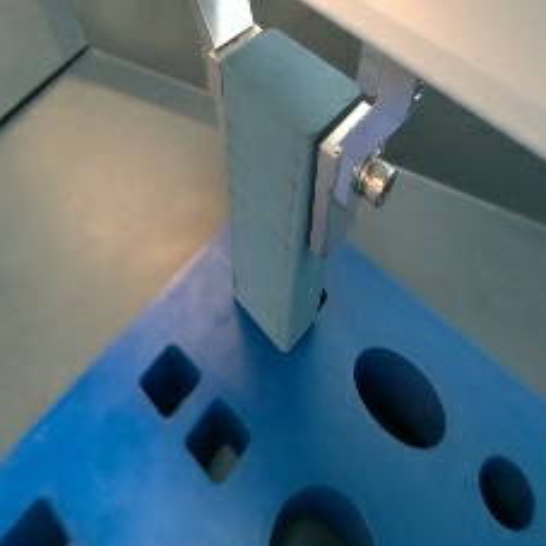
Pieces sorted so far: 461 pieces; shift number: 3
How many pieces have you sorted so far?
I have sorted 461 pieces so far.
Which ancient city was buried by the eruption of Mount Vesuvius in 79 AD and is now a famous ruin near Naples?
Pompeii
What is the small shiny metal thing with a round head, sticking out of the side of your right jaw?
Bolt
Work out how far pixel (527, 111) is from the camera's viewpoint. In mm, please. Tell me briefly.
Somewhere near 65 mm.
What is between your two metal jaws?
A blue-grey rectangular block
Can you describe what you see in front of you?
My metal jaws are holding a blue-grey rectangular block upright over a bright blue surface. The blue surface has square, round and oval-looking holes in it. Plain grey panels surround it.
What is the true 3D distance from the bar at (275, 191) to the board at (131, 479), in mm? Tell me briefly.
~110 mm
How far off is the board at (131, 479) from whoever took this picture, in mm? Tell me briefly.
Somewhere near 157 mm.
